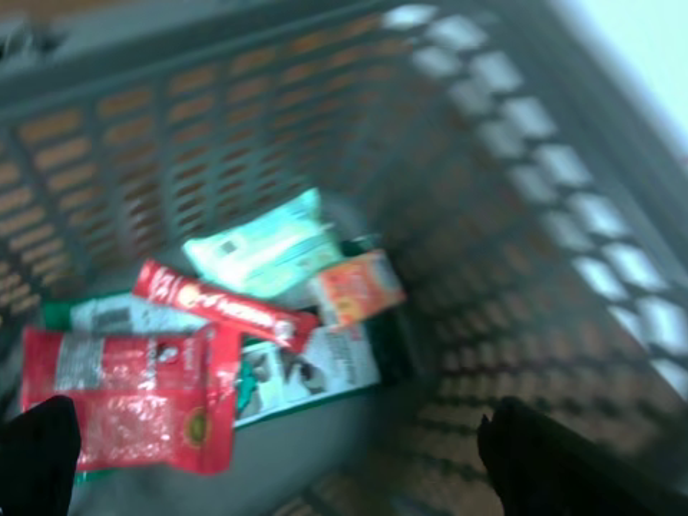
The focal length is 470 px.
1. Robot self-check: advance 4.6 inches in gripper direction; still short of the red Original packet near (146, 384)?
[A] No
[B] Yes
[B] Yes
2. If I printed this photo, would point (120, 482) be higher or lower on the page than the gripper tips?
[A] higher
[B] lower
[B] lower
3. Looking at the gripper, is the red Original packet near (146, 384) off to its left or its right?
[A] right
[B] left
[B] left
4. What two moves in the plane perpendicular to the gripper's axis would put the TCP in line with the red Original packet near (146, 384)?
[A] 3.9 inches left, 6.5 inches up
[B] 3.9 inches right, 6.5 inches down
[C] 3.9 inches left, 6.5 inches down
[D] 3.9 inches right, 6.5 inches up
[C] 3.9 inches left, 6.5 inches down
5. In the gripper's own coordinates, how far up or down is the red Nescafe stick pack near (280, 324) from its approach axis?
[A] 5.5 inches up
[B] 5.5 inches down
[B] 5.5 inches down
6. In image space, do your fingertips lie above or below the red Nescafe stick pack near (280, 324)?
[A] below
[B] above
[A] below
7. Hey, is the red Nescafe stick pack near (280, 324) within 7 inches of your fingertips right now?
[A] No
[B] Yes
[A] No
